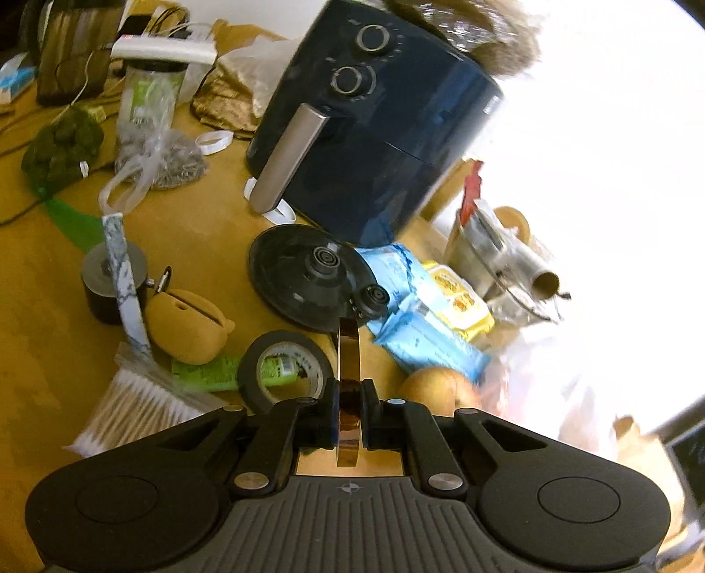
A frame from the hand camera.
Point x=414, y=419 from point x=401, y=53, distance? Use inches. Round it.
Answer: 13 inches
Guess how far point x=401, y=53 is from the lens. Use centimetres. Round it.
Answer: 25 centimetres
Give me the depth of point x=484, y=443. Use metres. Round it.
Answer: 0.07 metres
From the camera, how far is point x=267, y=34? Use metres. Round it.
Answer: 0.59 metres
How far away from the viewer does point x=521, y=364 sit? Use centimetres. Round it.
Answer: 28 centimetres
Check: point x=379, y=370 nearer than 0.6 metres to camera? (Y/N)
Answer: Y
